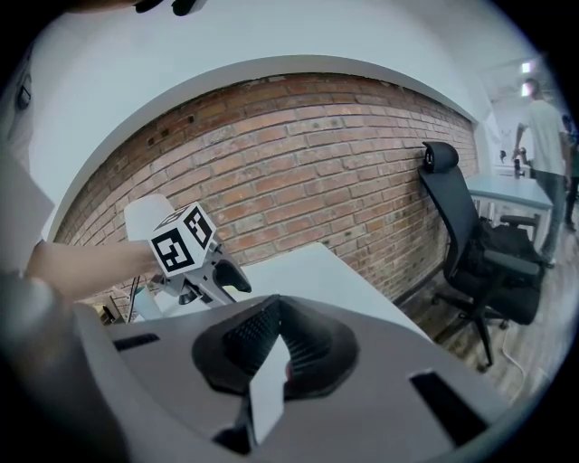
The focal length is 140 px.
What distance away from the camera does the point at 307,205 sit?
1.646 feet

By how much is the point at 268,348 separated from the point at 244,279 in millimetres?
187

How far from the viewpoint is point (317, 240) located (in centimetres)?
54.0

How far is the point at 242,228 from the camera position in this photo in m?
0.486

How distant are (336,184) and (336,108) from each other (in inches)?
12.90

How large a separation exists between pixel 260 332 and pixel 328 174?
20.72 inches

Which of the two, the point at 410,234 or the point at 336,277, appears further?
the point at 410,234

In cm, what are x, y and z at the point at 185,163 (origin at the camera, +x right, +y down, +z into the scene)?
(-36.4, -24.3, 39.7)

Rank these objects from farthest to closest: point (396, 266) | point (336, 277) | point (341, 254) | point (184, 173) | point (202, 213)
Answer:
point (396, 266)
point (341, 254)
point (184, 173)
point (336, 277)
point (202, 213)

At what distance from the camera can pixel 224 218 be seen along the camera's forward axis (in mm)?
468

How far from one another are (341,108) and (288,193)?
43.1 cm

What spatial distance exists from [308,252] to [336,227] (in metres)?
0.169

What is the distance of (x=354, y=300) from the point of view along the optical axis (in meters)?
0.234

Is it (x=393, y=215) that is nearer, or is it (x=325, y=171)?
(x=325, y=171)

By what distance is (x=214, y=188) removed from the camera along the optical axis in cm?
43.8

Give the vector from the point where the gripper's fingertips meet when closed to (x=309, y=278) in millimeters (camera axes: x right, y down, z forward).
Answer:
(67, 75, 238)

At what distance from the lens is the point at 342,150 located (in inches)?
18.54

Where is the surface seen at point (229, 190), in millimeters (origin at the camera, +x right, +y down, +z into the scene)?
(-202, -141, 448)

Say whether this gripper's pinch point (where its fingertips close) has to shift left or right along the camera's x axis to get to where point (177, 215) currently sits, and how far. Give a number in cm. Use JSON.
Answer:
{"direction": "left", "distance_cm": 14.0}

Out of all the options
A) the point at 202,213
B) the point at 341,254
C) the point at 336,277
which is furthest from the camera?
the point at 341,254

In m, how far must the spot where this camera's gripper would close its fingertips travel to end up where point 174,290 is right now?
0.177

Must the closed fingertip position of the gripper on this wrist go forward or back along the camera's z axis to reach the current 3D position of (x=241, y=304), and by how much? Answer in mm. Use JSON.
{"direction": "back", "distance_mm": 19}

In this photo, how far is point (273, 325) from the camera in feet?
0.314

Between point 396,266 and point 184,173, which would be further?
point 396,266

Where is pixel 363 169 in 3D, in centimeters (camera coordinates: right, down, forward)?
(31.9, -25.5, 50.0)

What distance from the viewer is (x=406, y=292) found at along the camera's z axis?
763 mm

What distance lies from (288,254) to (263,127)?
0.475 meters
